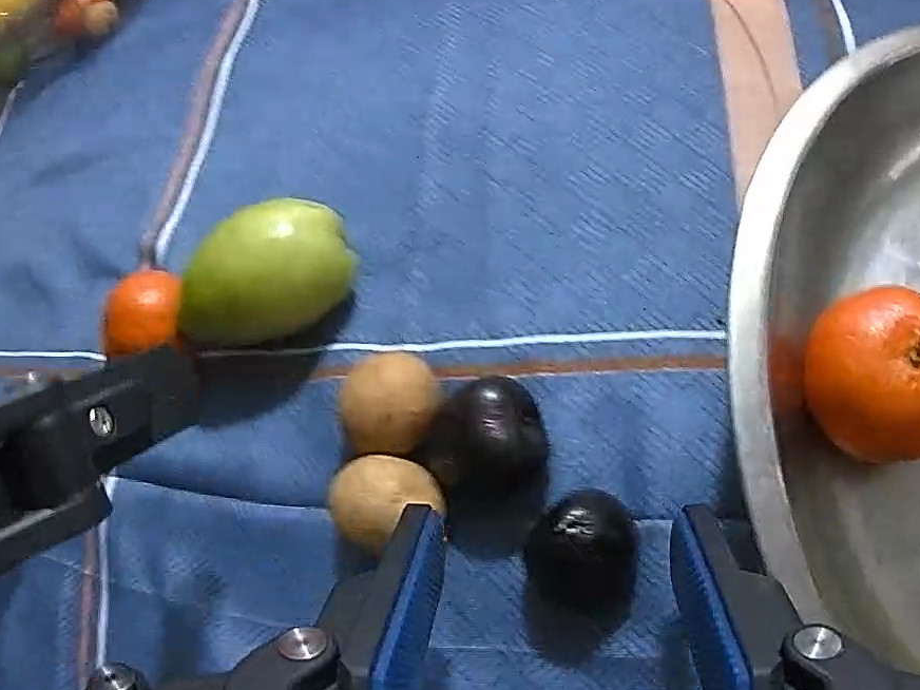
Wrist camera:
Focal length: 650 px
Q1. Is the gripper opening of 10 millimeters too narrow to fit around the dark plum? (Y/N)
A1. Y.

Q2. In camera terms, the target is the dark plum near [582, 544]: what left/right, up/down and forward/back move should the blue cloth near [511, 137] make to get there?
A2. Right 19 millimeters, down 105 millimeters and back 58 millimeters.

